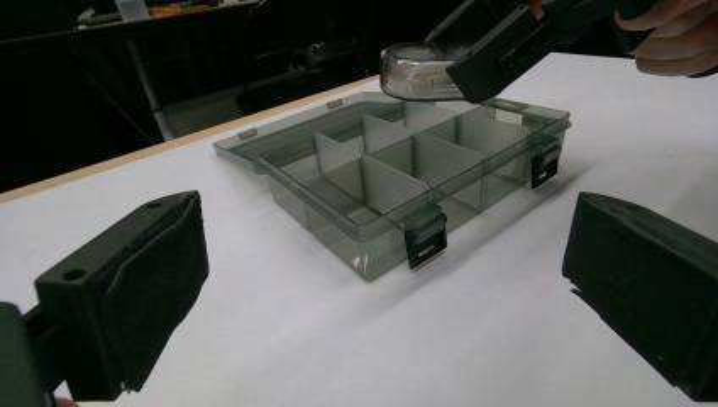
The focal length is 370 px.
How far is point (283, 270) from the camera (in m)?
0.227
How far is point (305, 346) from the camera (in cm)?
17.8
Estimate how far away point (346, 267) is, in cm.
22.3
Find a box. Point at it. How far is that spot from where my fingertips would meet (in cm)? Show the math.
Where the fingertips would meet: at (391, 210), depth ≈ 11.2 cm
Box: at (386, 168), depth ≈ 23.3 cm
Forward = object depth − fingertip depth = 23.3 − 11.2 = 12.1 cm
Right of the fingertips ≈ 0.8 cm
Down from the fingertips ≈ -2.4 cm
Total distance = √(forward² + right² + down²) = √(12.1² + 0.8² + (-2.4)²) = 12.4 cm
